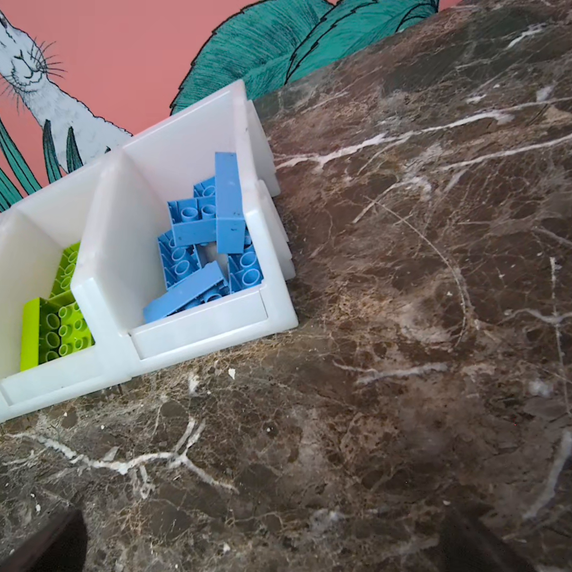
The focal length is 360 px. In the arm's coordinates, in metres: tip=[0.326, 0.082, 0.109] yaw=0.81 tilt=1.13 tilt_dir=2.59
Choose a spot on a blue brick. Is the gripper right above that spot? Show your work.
Blue brick: at (227, 166)
Where the gripper would land: (340, 559)
Gap right in the picture ≈ -0.033 m
Gap up in the picture ≈ 0.220 m
Picture right, in the arm's axes = (cos(yaw), sin(yaw)) = (cos(0.81), sin(0.81)) = (0.689, 0.724)
Picture up, in the arm's axes = (-sin(yaw), cos(yaw)) = (-0.724, 0.689)
Move = gap right · picture right + gap up · picture up = -0.033 · (0.689, 0.724) + 0.220 · (-0.724, 0.689) = (-0.182, 0.128) m
Goal = tip + move = (0.326, 0.082) + (-0.182, 0.128) = (0.144, 0.210) m
Distance to move = √((-0.182)² + 0.128²) = 0.223 m
Lined up (within 0.02 m)? 0.223 ≥ 0.02, so no
